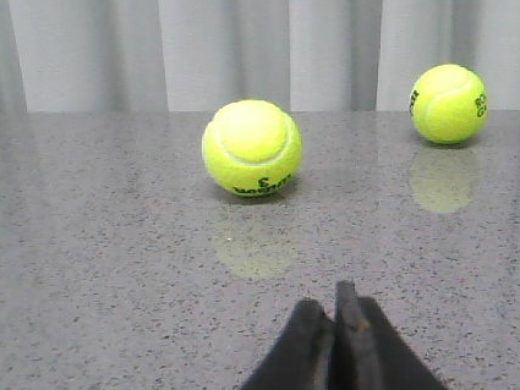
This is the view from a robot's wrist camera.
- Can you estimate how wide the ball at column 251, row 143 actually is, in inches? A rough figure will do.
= 3
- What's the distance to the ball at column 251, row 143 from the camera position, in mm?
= 399
